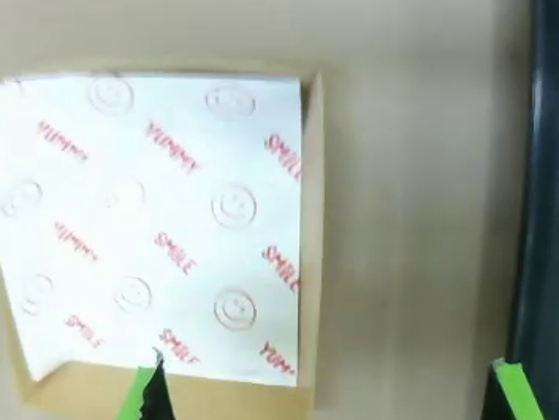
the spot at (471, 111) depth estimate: 20.2 centimetres
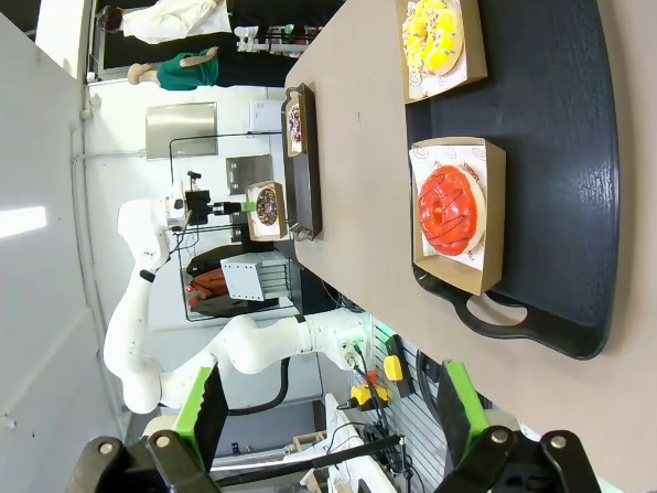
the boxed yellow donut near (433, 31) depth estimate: 36.8 centimetres
